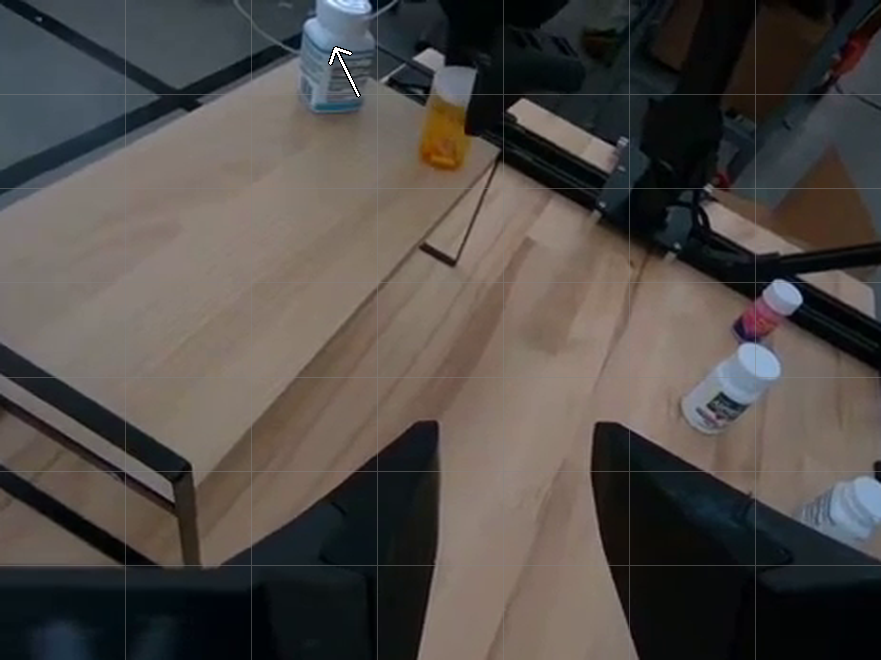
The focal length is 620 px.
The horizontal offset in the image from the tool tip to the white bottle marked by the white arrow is 11 centimetres left.
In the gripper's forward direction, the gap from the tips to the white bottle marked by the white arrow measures 41 centimetres.
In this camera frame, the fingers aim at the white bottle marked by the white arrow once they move up.
